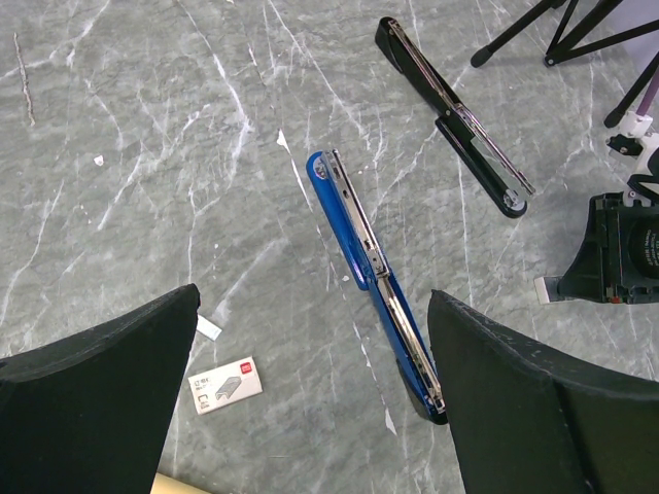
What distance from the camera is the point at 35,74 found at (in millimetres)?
384

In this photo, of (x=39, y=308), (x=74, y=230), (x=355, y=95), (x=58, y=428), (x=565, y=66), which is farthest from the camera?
(x=565, y=66)

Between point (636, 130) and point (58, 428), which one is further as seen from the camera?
point (636, 130)

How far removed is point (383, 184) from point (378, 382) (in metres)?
0.21

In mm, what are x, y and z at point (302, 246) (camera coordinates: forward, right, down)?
(399, -26, -3)

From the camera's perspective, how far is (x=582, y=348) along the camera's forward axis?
447 mm

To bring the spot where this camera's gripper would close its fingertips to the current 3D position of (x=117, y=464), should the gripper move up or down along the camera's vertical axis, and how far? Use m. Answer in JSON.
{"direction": "down", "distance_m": 0.033}

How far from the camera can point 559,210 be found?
0.50 m

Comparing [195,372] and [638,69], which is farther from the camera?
[638,69]

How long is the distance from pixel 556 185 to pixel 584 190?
0.04 meters

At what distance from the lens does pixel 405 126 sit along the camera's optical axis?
478 millimetres

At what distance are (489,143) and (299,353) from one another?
319 millimetres

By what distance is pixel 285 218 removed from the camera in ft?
1.32

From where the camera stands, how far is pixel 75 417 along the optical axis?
0.254 ft

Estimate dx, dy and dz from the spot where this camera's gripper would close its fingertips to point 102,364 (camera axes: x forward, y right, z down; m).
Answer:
(-0.063, -0.043, 0.007)

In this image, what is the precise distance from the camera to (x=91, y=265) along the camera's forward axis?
1.133 feet

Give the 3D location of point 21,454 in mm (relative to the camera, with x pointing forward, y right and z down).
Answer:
(64, -50, 33)

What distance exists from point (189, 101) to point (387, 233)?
0.813ft

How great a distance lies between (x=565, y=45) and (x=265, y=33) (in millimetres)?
405

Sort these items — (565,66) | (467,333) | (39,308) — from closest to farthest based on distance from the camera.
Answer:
(467,333), (39,308), (565,66)

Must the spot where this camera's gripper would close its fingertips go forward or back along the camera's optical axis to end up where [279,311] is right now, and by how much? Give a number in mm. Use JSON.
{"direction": "forward", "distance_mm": 225}

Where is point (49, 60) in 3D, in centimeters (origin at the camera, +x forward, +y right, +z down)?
(39.2, -27.3, -18.6)

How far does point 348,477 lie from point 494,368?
309 millimetres

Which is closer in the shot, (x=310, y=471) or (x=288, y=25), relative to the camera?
(x=310, y=471)

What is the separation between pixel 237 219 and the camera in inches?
15.40

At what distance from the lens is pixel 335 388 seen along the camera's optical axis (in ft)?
1.20

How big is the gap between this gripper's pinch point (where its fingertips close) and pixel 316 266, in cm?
24.8
